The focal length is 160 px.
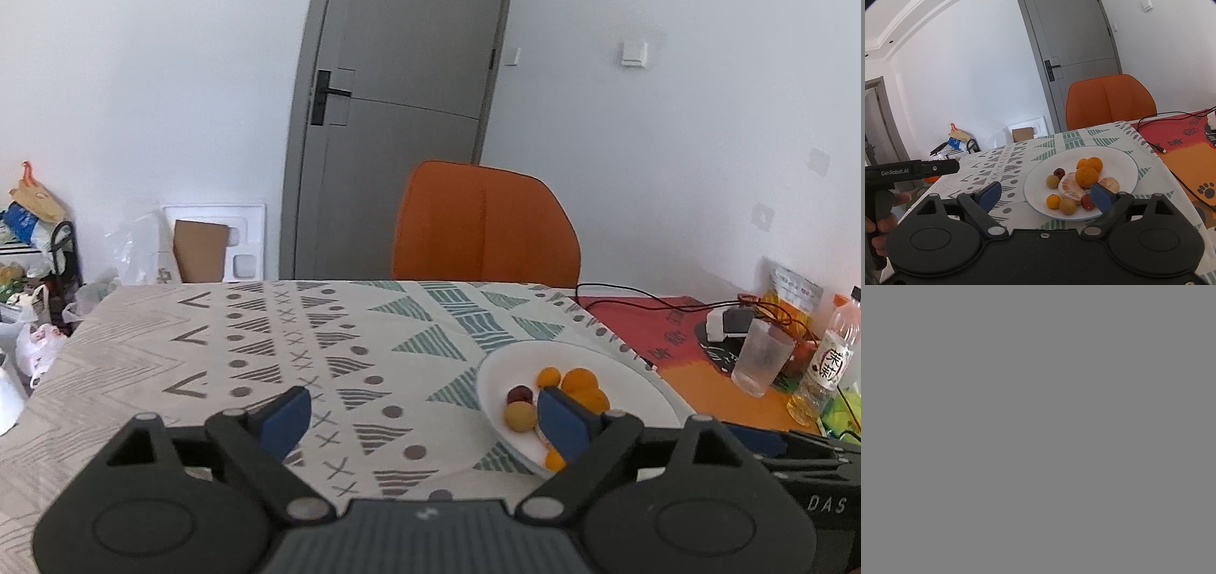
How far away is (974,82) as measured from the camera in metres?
1.698

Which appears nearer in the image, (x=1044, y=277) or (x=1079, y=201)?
(x=1044, y=277)

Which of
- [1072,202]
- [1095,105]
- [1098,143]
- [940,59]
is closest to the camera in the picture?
[1072,202]

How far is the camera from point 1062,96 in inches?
66.61

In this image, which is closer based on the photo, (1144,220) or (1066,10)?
(1144,220)

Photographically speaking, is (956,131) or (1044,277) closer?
(1044,277)

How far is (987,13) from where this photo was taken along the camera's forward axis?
1339 mm

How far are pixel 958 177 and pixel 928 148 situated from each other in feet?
7.430

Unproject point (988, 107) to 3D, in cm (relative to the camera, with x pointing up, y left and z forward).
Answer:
(43.7, 66.2, 181.3)

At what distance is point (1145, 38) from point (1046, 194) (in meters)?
1.244

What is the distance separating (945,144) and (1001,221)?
6.835ft

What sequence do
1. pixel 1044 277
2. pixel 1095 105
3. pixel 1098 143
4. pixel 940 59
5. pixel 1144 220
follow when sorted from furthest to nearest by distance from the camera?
pixel 940 59, pixel 1095 105, pixel 1098 143, pixel 1144 220, pixel 1044 277

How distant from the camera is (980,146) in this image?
2.015 metres

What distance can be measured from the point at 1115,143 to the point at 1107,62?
1.476m

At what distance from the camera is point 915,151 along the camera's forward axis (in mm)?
2123

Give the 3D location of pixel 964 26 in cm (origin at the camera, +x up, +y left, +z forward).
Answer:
(142.4, 97.7, 140.8)

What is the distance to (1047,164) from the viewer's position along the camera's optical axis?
0.355 metres

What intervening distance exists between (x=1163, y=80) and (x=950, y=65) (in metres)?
2.196

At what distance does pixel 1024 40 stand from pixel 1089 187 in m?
1.711

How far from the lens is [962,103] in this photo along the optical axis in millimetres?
1807

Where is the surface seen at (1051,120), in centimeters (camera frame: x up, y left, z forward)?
(27.7, -7.0, 180.7)

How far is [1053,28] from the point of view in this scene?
1400 millimetres

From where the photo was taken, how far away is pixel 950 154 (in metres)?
1.897
